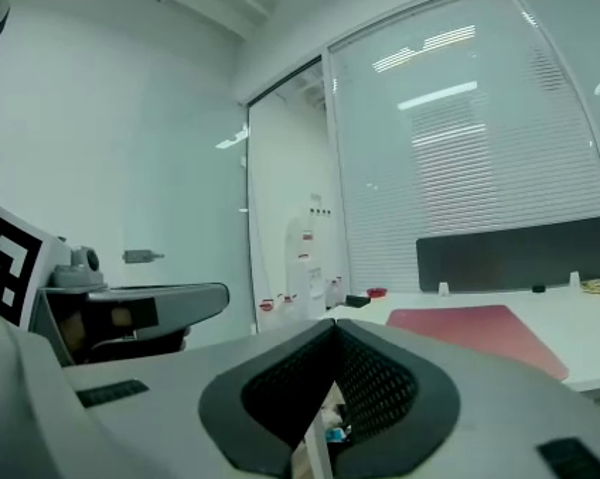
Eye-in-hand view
the spot at pixel [381, 137] further from lens than the spot at pixel [479, 242]
(yes/no)
Answer: yes
The spot at pixel [384, 257] is less than 0.6 meters from camera, true? (yes/no)
Answer: no
I want to know how far the spot at pixel [371, 304] is from the spot at pixel [381, 137].
Answer: 0.805 meters
What's the z-distance of the spot at pixel [362, 259] from the camera?
Answer: 1.061 meters
If I'm looking through this camera, how far away is the spot at pixel [371, 304]?
Answer: 0.843 meters
